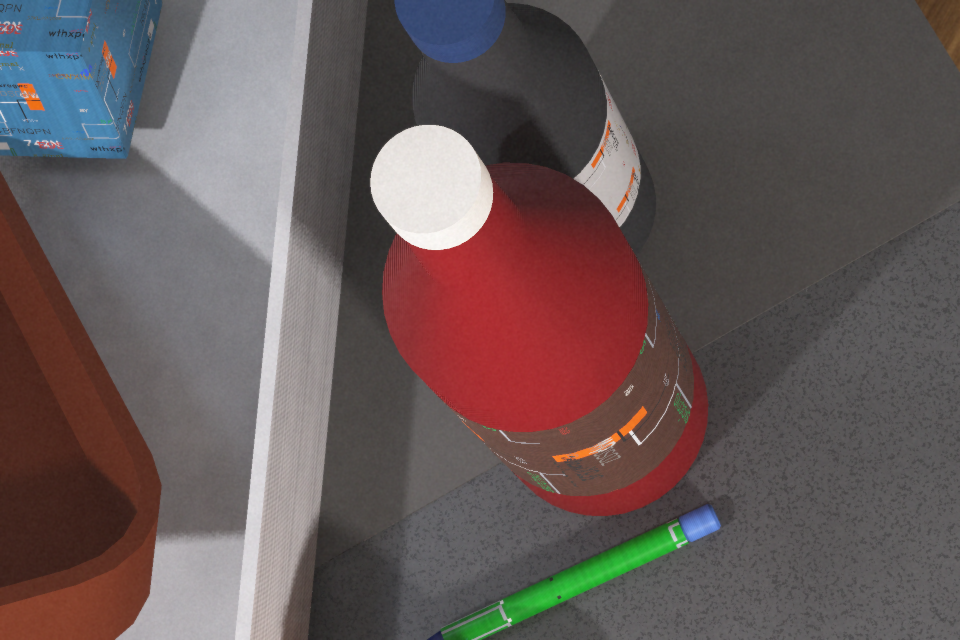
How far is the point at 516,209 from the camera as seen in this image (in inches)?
34.82

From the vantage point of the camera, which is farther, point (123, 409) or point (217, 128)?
point (217, 128)

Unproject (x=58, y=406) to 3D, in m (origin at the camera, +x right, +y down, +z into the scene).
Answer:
(-0.148, 0.030, 1.108)

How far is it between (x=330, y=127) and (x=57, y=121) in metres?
0.10

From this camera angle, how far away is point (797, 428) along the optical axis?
1.11 metres

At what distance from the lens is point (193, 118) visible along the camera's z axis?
117.4cm

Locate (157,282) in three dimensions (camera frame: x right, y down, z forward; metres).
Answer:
(-0.119, -0.014, 1.162)

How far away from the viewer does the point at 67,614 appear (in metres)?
1.01

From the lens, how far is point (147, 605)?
1.13 metres

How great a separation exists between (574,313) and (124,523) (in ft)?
0.74

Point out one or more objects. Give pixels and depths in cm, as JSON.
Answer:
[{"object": "bottle", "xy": [527, 99], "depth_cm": 97.4}]

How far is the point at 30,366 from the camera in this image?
111.9 centimetres

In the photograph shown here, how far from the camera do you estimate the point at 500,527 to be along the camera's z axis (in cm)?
112.0

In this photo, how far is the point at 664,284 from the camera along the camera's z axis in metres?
1.13

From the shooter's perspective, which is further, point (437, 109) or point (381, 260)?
point (381, 260)

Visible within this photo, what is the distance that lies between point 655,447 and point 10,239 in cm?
24.5

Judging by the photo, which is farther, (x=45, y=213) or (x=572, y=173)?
(x=45, y=213)

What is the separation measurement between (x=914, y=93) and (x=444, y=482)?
21.8 centimetres
